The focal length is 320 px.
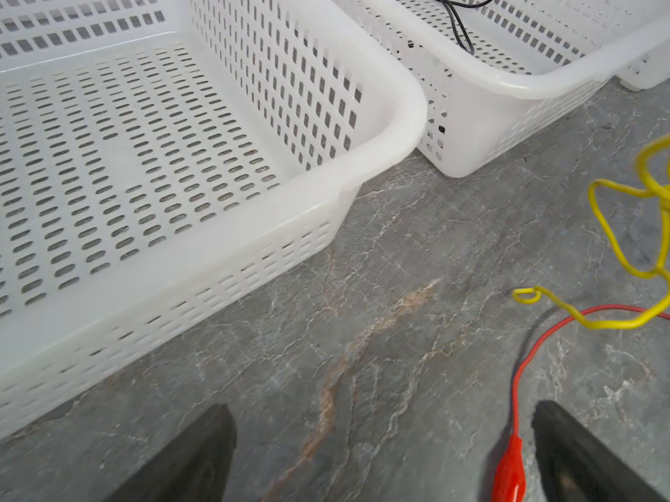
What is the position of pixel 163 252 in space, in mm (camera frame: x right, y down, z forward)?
(-47, 0, 97)

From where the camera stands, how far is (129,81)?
294 millimetres

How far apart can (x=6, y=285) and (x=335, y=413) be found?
19.3 centimetres

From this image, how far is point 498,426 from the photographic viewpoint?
163mm

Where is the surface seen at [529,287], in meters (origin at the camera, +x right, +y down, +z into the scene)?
(0.130, 0.023, 0.199)

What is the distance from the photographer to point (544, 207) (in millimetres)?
231

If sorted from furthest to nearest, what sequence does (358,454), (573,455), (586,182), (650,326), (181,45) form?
(181,45), (586,182), (650,326), (358,454), (573,455)

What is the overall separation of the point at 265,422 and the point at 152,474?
0.103 metres

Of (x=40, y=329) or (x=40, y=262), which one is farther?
(x=40, y=262)

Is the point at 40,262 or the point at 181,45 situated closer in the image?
the point at 40,262

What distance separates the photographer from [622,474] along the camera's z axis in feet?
0.201

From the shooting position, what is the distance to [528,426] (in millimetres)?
162

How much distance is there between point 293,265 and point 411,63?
0.134 metres

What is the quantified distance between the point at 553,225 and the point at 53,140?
372mm

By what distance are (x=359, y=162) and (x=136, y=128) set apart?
23.1 centimetres

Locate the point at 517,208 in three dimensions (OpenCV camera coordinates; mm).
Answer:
(141, -31, 231)

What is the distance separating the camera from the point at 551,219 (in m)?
0.226

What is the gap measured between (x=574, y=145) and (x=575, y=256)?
4.60 inches

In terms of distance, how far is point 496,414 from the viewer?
0.166 m

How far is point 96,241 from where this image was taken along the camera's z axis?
0.717ft

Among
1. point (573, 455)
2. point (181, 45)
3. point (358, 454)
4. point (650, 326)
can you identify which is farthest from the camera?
point (181, 45)

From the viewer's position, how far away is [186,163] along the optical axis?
247 millimetres
